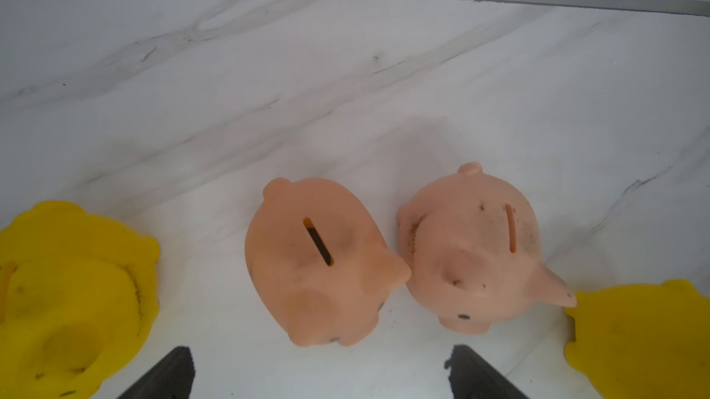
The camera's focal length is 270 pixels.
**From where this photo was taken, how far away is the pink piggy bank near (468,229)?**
180 mm.

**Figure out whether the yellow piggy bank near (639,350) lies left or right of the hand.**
Right.

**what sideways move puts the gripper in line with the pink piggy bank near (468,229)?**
98 mm to the right.

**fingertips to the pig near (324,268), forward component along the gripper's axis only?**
63 mm.

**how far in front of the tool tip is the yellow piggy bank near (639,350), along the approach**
80 mm.

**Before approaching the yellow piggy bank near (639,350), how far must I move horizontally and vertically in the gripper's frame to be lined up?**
250 mm to the right / 100 mm down.

